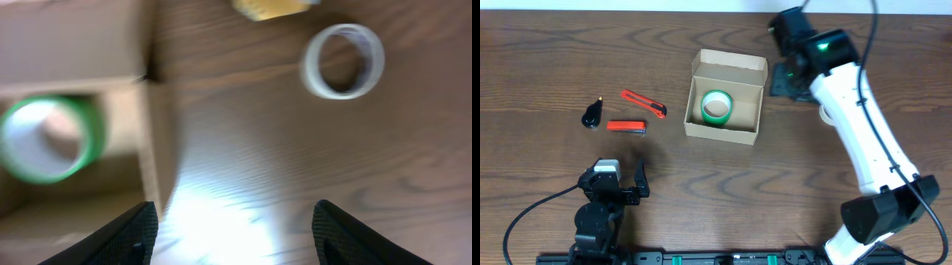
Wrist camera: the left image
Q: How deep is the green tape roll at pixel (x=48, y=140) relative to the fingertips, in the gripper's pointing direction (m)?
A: 0.193
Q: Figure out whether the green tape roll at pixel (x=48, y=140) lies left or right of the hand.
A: left
